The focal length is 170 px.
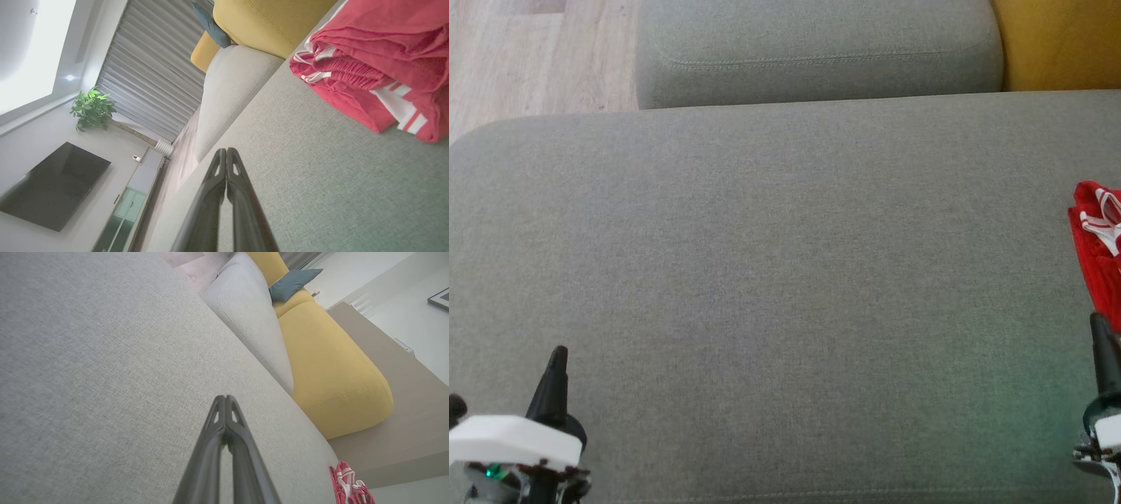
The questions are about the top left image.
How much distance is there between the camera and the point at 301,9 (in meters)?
0.458

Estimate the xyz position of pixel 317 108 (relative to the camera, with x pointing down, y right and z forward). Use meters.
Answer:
(-0.043, 0.124, 0.231)

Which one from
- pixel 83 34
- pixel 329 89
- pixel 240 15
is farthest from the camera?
pixel 83 34

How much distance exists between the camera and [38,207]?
186.8 centimetres

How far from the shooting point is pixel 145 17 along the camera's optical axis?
3.144m

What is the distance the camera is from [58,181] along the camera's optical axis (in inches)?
86.18

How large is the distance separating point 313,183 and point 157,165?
3.228 metres

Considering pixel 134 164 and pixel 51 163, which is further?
pixel 134 164

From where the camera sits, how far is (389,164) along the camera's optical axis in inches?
5.55

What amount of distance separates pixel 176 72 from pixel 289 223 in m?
3.945

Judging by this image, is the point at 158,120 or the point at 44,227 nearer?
the point at 44,227

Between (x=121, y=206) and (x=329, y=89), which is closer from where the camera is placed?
(x=329, y=89)

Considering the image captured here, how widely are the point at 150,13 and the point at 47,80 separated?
6.904 ft

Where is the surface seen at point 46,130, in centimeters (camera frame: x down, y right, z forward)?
(-14.9, -283.8, 262.9)

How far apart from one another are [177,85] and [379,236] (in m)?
4.047

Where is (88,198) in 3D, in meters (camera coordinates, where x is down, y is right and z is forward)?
(0.809, -1.887, 2.325)

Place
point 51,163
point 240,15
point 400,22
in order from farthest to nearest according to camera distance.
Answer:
point 51,163 > point 240,15 > point 400,22

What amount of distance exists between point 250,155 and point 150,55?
393.0 centimetres

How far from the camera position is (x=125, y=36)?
327.5cm

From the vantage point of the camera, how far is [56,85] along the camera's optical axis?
119.43 inches

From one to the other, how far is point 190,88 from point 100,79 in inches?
74.22

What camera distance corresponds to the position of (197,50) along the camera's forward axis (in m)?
2.701

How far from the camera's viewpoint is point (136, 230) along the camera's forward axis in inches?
84.53
